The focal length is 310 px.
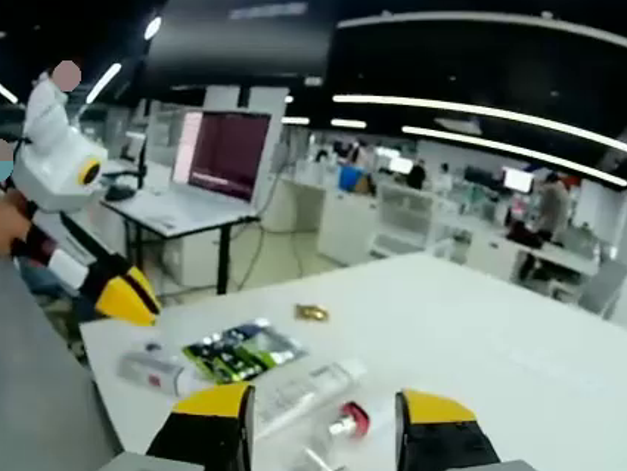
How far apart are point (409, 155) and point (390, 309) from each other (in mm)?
4761

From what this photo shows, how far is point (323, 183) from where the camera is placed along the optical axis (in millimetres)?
3350

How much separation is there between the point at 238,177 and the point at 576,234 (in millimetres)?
4087

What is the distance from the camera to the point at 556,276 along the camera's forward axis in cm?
221.0

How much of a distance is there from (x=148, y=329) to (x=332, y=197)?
278.9 cm

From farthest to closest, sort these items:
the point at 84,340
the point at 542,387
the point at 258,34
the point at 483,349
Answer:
the point at 258,34
the point at 483,349
the point at 542,387
the point at 84,340

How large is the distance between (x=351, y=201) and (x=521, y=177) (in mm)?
3287

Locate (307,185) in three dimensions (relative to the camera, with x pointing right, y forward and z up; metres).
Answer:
(-0.064, 3.432, 0.554)

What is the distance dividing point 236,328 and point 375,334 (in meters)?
0.245

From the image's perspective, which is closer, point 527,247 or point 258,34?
point 258,34

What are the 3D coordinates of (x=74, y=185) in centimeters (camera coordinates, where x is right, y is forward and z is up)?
(-19.6, 20.0, 4.3)

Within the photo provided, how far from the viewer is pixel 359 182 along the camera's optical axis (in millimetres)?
3117

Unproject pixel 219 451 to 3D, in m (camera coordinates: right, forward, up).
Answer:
(-0.024, 0.063, -0.054)

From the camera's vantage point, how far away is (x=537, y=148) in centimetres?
383.1

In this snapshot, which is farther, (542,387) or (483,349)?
(483,349)

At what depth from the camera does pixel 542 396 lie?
1.203 feet

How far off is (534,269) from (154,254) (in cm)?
323.5

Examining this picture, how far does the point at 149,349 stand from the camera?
1.247 ft

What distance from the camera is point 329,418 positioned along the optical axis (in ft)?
1.057

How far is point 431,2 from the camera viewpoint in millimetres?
2170

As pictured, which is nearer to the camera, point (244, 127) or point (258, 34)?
point (258, 34)

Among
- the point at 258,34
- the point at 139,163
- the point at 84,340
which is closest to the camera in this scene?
the point at 84,340

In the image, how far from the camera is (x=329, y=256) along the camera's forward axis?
3.225 metres
